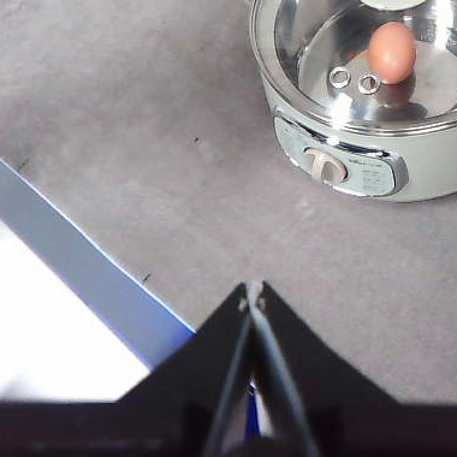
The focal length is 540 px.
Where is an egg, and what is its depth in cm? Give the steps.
Position in the image: (392, 42)
Opposite edges: (391, 22), (391, 83)
Apparent span = 83 - 22 = 61 px
Physical span: about 5.0 cm
Distance from the camera = focal length * physical span / apparent span = 540 * 5.0 / 61 = 44.3 cm
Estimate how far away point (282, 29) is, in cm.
48.7
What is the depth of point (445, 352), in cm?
44.2
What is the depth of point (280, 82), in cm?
43.1
